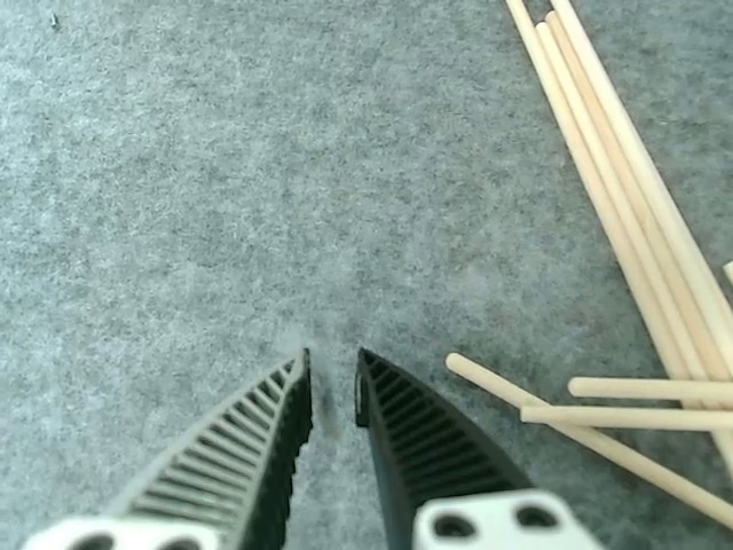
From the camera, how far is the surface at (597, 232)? The distance from the camera to the surface at (597, 232) is 181 millimetres.
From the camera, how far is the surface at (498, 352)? The distance from the camera to the surface at (498, 352) is 173 millimetres.
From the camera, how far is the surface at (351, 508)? The distance from the camera to the surface at (351, 508) is 164 millimetres.
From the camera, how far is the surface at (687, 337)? The distance from the camera to the surface at (687, 337) is 162 millimetres.
